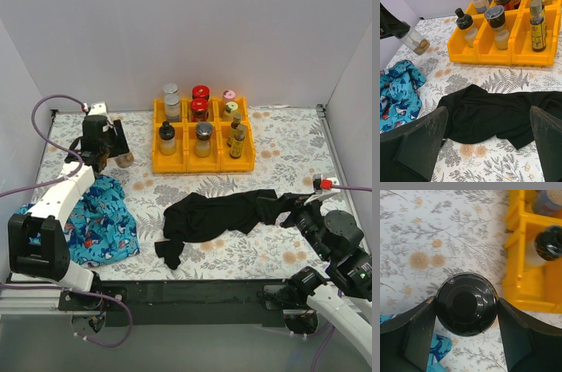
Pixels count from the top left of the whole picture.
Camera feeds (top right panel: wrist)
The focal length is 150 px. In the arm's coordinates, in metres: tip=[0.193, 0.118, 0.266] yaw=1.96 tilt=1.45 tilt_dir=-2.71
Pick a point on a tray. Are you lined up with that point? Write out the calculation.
Tray: at (528, 57)
Spot straight below the gripper: (527, 154)
Offset right in the image ≈ 0.041 m
Offset up in the image ≈ 0.251 m
Image right, in the arm's axes = (cos(yaw), sin(yaw)) = (cos(1.96), sin(1.96)) = (-0.379, 0.925)
Image up, in the arm's axes = (-sin(yaw), cos(yaw)) = (-0.925, -0.379)
Move = offset right * image right + offset up * image up = 0.041 * (-0.379, 0.925) + 0.251 * (-0.925, -0.379) = (-0.248, -0.057) m
New position = tip + move = (0.193, 0.118) + (-0.248, -0.057) = (-0.055, 0.061) m
Length of the move = sqrt((-0.248)^2 + (-0.057)^2) = 0.254 m
Lined up (within 0.02 m)? 0.254 >= 0.02, so no
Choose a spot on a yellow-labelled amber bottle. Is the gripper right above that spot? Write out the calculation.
Yellow-labelled amber bottle: at (537, 20)
Spot straight below the gripper: (527, 154)
Offset right in the image ≈ 0.082 m
Offset up in the image ≈ 0.305 m
Image right, in the arm's axes = (cos(yaw), sin(yaw)) = (cos(1.96), sin(1.96)) = (-0.379, 0.925)
Image up, in the arm's axes = (-sin(yaw), cos(yaw)) = (-0.925, -0.379)
Move = offset right * image right + offset up * image up = 0.082 * (-0.379, 0.925) + 0.305 * (-0.925, -0.379) = (-0.313, -0.040) m
New position = tip + move = (0.193, 0.118) + (-0.313, -0.040) = (-0.120, 0.078) m
Length of the move = sqrt((-0.313)^2 + (-0.040)^2) = 0.316 m
Lined up (within 0.02 m)? 0.316 >= 0.02, so no
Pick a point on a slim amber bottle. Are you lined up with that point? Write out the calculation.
Slim amber bottle: at (537, 28)
Spot straight below the gripper: (527, 154)
Offset right in the image ≈ 0.079 m
Offset up in the image ≈ 0.300 m
Image right, in the arm's axes = (cos(yaw), sin(yaw)) = (cos(1.96), sin(1.96)) = (-0.379, 0.925)
Image up, in the arm's axes = (-sin(yaw), cos(yaw)) = (-0.925, -0.379)
Move = offset right * image right + offset up * image up = 0.079 * (-0.379, 0.925) + 0.300 * (-0.925, -0.379) = (-0.307, -0.041) m
New position = tip + move = (0.193, 0.118) + (-0.307, -0.041) = (-0.114, 0.077) m
Length of the move = sqrt((-0.307)^2 + (-0.041)^2) = 0.310 m
Lined up (within 0.02 m)? 0.310 >= 0.02, so no
